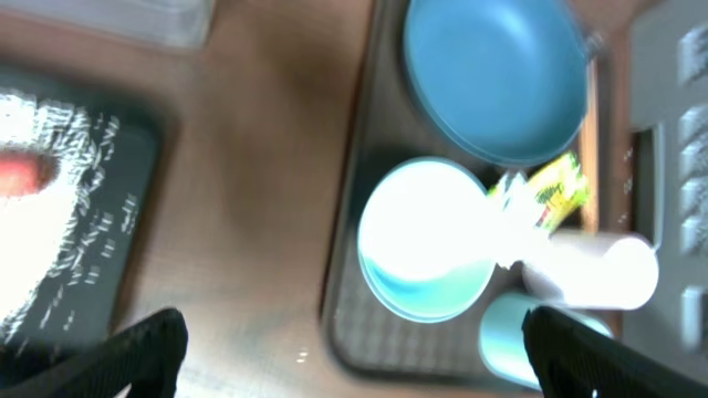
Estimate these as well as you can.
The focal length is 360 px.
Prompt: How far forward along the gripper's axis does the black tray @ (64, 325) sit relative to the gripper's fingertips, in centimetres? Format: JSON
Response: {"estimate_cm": 10.4}

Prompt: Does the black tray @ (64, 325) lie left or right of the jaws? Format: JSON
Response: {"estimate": "left"}

